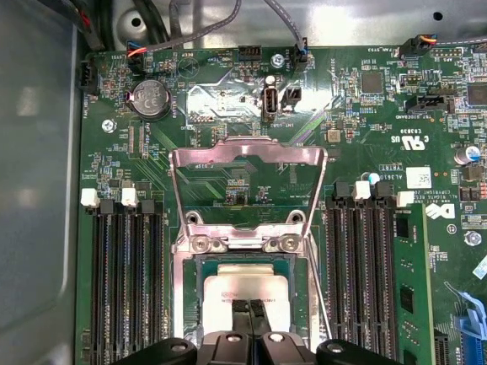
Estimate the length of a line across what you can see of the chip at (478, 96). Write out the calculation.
True span ≈ 1.2 cm
Opposite edges: (478, 83), (478, 104)
Apparent span = 104 - 83 = 21 px
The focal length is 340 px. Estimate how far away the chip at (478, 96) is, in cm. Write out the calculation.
Distance from the camera = focal length * true span / apparent span = 340 * 1.2 / 21 = 19.4 cm
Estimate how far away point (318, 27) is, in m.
0.20
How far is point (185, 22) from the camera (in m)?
0.21
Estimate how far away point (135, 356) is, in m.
0.09
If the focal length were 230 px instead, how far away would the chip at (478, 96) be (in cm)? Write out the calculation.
Distance from the camera = focal length * true span / apparent span = 230 * 1.2 / 21 = 13.1 cm
